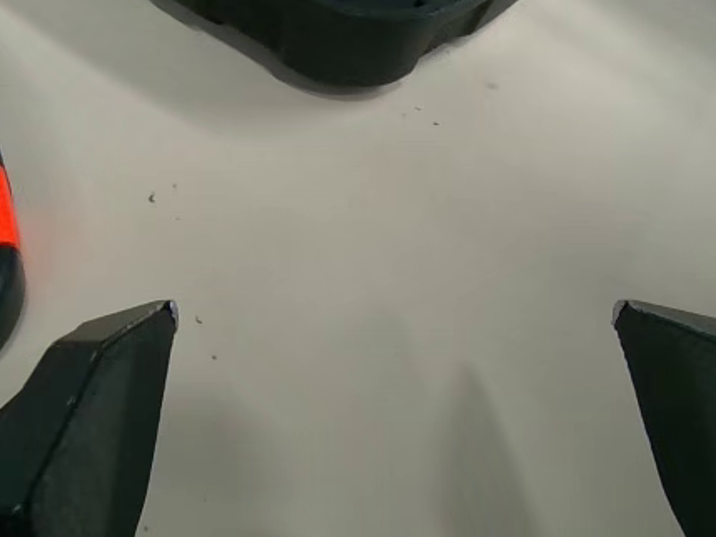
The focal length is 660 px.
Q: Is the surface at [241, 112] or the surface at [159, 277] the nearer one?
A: surface at [159, 277]
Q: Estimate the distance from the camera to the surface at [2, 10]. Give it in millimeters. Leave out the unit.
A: 169
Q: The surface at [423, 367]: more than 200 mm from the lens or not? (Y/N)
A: N.
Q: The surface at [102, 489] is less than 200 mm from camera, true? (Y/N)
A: Y.
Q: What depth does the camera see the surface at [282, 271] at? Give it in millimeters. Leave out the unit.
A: 147
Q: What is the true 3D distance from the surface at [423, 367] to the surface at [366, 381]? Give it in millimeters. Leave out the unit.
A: 14
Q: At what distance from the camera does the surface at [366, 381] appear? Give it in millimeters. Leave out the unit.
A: 136
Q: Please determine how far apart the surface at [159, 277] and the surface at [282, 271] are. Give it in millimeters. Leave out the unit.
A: 27
